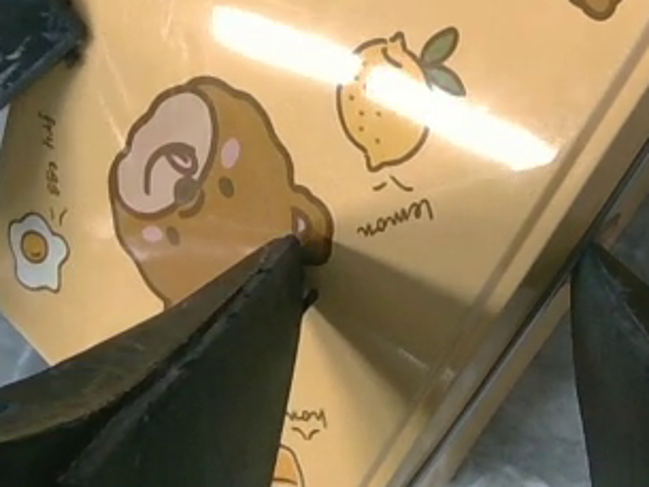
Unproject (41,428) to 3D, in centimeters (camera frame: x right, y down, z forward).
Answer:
(-2.2, 1.4, 7.3)

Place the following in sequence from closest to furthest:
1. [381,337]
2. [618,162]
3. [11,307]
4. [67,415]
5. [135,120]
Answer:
[67,415] → [618,162] → [381,337] → [135,120] → [11,307]

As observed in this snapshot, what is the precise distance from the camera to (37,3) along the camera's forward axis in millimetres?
165

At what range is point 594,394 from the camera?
0.12m

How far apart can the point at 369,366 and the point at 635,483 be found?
6.6cm

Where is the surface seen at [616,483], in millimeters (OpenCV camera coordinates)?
(36, 30, 101)

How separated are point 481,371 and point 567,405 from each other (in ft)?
0.17

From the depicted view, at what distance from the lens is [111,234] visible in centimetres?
18.3

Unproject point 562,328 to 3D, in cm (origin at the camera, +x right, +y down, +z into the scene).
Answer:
(5.3, 1.9, 18.3)

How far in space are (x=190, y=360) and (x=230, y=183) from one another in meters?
0.07

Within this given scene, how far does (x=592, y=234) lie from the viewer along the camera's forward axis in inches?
5.32

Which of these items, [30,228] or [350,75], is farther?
[30,228]

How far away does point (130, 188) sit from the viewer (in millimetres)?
175

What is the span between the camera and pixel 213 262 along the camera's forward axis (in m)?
0.17

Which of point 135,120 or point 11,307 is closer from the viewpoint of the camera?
point 135,120

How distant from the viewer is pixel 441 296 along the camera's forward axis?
136mm

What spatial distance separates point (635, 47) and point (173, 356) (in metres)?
0.07

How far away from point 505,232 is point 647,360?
41 mm

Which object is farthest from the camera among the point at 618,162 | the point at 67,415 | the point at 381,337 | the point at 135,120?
the point at 135,120

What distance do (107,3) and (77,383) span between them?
9.6 cm

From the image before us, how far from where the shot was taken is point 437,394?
14.3cm

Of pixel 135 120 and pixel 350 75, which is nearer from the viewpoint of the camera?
pixel 350 75

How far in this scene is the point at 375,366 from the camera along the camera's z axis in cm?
14.9
